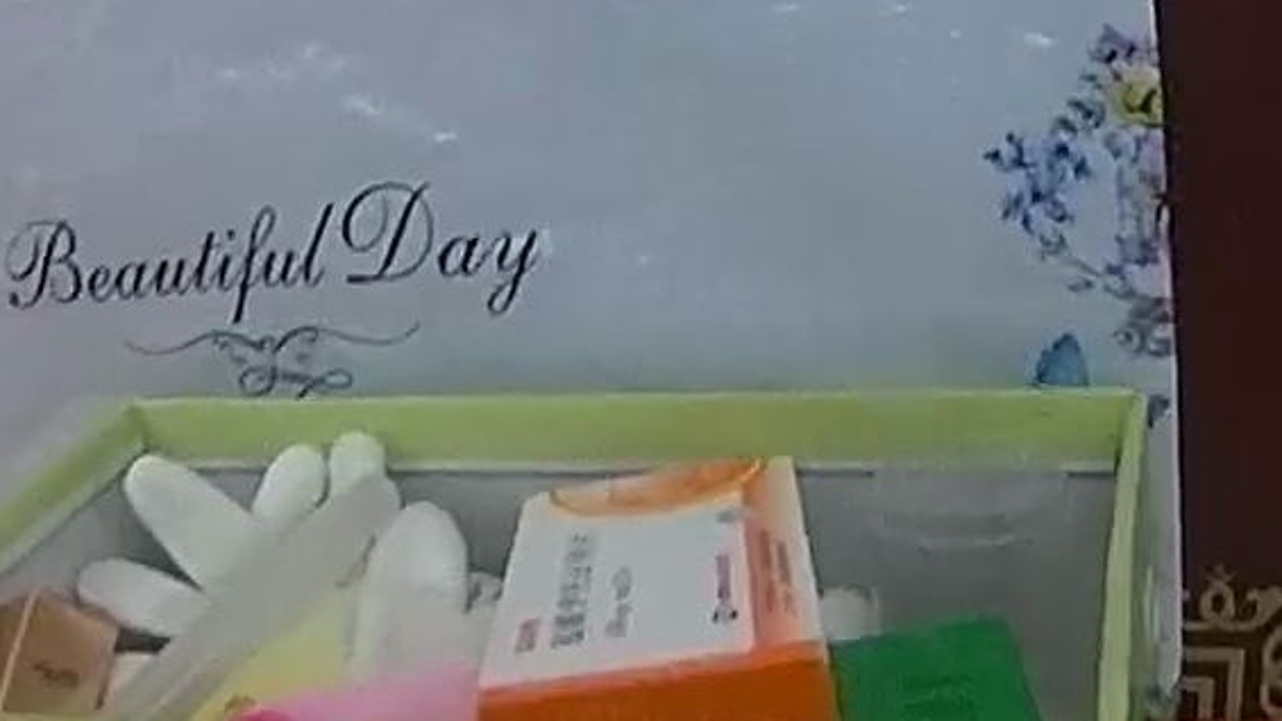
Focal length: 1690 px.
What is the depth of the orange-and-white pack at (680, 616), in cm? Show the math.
Physical size ~ 6.5 cm
Endpoints: (488, 650), (816, 593)
Size in the image = sqrt((816 - 488)**2 + (650 - 593)**2) = 333 px
Distance = focal length * physical size / size in the image = 1690 * 6.5 / 333 = 33.0 cm
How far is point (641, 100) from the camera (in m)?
0.404
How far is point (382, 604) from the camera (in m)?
0.387
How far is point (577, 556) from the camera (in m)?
0.366
